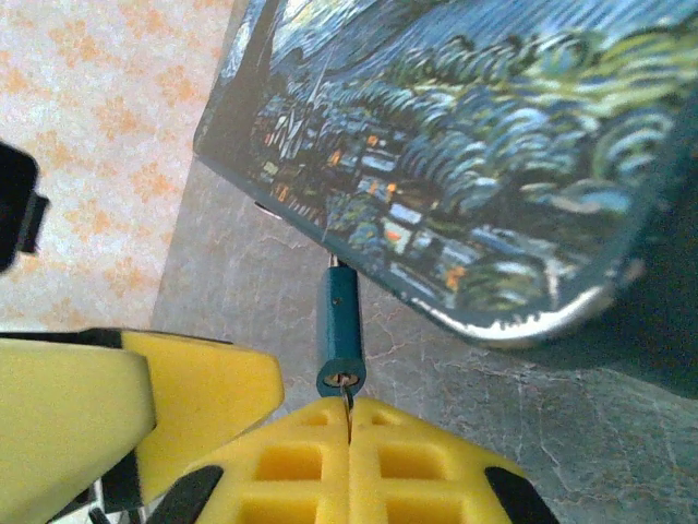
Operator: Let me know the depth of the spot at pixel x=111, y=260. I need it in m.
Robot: 0.602
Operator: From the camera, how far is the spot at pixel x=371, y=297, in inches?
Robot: 7.8
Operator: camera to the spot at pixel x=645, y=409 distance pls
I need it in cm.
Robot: 10.3
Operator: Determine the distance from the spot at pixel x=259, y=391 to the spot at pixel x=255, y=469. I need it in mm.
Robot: 71
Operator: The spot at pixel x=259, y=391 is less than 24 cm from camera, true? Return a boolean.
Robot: True
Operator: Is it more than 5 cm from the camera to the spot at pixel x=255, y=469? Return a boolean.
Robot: True
